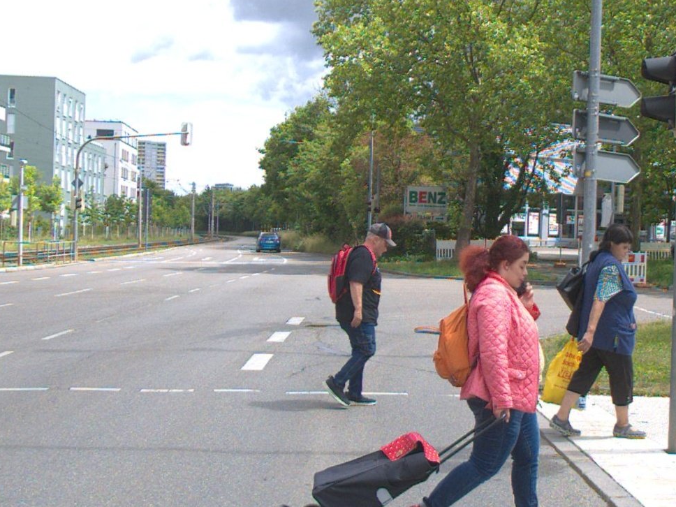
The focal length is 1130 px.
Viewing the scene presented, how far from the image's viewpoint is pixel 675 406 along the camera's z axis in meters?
10.1

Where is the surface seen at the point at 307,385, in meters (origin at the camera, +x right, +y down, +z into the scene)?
(-0.30, 1.28, 11.47)

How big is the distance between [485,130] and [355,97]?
5.56m

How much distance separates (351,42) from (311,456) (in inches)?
1343

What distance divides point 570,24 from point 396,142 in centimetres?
1028

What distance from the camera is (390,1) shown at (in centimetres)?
4580

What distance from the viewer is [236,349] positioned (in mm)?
14485

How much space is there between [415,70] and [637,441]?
1448 inches

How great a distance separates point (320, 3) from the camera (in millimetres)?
43953

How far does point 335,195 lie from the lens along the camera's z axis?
6564cm

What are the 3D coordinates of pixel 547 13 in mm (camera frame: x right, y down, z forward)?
(8267, -9035, 44167)

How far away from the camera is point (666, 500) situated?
6480mm

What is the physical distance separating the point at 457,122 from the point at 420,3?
686cm

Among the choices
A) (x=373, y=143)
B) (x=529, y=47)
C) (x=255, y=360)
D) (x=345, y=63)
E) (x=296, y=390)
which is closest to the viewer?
(x=296, y=390)

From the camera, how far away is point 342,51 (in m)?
40.8

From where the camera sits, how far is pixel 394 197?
6008cm

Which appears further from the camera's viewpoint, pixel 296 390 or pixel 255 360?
pixel 255 360

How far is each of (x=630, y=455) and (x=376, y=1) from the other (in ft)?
123

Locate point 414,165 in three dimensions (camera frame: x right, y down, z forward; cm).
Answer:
(405, -444, 5925)

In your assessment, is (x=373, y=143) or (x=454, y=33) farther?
(x=373, y=143)

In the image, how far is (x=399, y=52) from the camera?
140 ft

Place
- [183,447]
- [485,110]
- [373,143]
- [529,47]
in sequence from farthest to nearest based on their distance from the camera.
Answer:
1. [373,143]
2. [485,110]
3. [529,47]
4. [183,447]

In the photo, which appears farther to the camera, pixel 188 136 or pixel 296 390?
pixel 188 136
